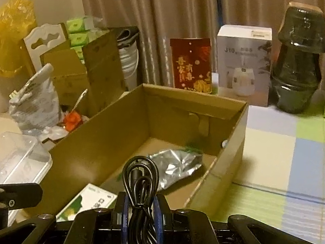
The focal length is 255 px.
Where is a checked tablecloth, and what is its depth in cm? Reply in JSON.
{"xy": [311, 175], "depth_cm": 38.7}
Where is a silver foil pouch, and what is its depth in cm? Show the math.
Location: (175, 165)
Edges: (172, 148), (182, 179)
Size in the image = sqrt((182 - 172)**2 + (179 - 148)**2) = 33 px
True size ~ 5.7 cm
Distance from the camera = focal length * true size / size in the image = 255 * 5.7 / 33 = 44.0 cm
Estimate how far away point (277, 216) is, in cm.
34.1
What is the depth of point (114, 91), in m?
1.427
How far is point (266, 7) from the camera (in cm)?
119.2
